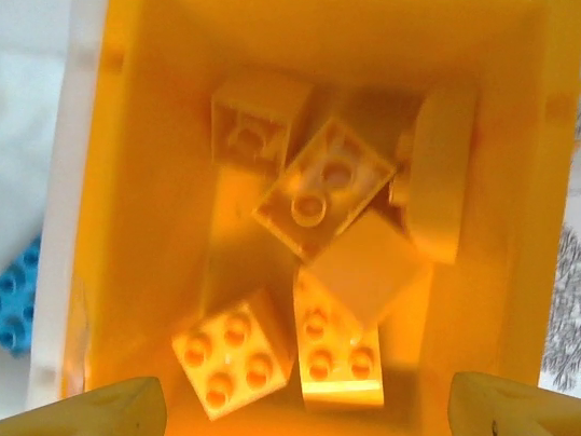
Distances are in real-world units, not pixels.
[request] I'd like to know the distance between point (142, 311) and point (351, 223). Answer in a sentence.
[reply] My estimate is 3.1 inches.
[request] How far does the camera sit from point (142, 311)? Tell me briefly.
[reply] Somewhere near 5.3 inches.
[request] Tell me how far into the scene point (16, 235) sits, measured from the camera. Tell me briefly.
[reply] Maybe 8.0 inches.
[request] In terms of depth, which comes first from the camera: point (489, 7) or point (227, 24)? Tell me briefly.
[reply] Looks like point (489, 7).
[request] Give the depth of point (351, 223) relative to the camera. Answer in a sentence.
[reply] Its depth is about 6.2 inches.
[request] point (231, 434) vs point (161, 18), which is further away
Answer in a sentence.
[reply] It would be point (231, 434).
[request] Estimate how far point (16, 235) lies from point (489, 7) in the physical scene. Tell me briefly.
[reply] Close to 8.4 inches.
